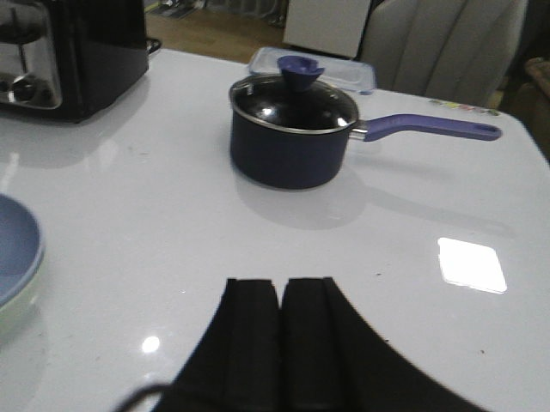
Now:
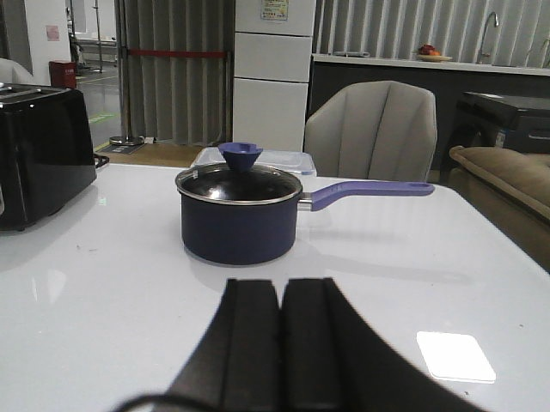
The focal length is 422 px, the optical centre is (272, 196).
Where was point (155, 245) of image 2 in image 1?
[203, 155]
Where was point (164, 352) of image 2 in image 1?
[208, 271]
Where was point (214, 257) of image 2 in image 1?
[259, 177]
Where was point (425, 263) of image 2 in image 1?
[472, 208]
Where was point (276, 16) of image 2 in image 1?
out of view
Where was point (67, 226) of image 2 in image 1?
[120, 122]
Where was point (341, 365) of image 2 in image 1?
on the gripper
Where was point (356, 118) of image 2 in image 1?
[429, 13]
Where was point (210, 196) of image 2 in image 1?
[263, 119]
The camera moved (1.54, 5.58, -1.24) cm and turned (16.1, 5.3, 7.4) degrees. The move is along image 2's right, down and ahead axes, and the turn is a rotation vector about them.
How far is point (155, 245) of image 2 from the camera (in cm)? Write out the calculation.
In image 1: (203, 155)
Lens distortion: small
Without the rotation = (203, 155) rotated by (-16.1, -5.3, -7.4) degrees = (164, 287)
Shift in y = 287 − 245 = 42 px
Pixels from centre = 287 − 196 = 91 px
Depth = (focal length × move down − pixels from centre × move ahead) ÷ shift = (422 × 5.58 − 91 × (-1.24)) ÷ 42 = (2354.76 − (-112.84)) ÷ 42 = 2467.6 ÷ 42 = 58.8 cm
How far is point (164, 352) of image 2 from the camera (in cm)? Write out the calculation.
In image 1: (208, 271)
Lens distortion: small
Without the rotation = (208, 271) rotated by (-16.1, -5.3, -7.4) degrees = (178, 418)
Shift in y = 418 − 352 = 66 px
Pixels from centre = 418 − 196 = 222 px
Depth = (focal length × move down − pixels from centre × move ahead) ÷ shift = (422 × 5.58 − 222 × (-1.24)) ÷ 66 = (2354.76 − (-275.28)) ÷ 66 = 2630.04 ÷ 66 = 39.8 cm
